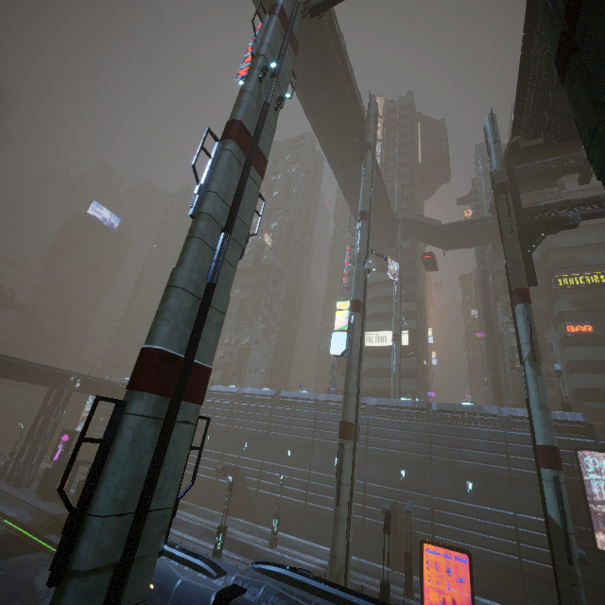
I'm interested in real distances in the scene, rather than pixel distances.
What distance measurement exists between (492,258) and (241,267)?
48245 mm

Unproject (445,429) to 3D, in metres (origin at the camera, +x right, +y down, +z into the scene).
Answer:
(13.35, 11.85, 28.20)

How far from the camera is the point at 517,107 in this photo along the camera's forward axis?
19.5 metres

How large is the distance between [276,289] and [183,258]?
56.0 metres

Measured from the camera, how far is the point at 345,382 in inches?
835

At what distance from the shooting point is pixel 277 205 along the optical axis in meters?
75.1

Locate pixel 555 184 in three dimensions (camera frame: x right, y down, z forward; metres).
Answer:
(26.06, -12.13, 31.17)

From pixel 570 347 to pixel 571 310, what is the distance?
465 centimetres

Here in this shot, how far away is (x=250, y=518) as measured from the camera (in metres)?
32.8

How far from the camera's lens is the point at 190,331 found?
8664 millimetres

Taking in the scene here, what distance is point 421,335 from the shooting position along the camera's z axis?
50031 millimetres

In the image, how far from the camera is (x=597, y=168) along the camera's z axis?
21.6 ft

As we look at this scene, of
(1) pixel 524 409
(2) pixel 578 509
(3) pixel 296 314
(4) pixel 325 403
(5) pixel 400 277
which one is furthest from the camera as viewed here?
(3) pixel 296 314

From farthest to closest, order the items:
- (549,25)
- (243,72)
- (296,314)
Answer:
(296,314)
(243,72)
(549,25)

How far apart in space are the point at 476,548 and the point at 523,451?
8499mm

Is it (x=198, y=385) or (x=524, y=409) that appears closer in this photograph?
(x=198, y=385)

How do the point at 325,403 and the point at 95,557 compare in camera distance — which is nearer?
the point at 95,557

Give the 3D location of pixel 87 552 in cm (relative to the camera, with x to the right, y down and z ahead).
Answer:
(-430, 499, 604)

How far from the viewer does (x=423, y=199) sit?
7038cm

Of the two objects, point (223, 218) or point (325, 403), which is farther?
point (325, 403)

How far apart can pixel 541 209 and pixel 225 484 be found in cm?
4078

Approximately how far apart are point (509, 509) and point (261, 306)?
5031 centimetres

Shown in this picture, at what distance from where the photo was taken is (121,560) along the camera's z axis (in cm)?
659
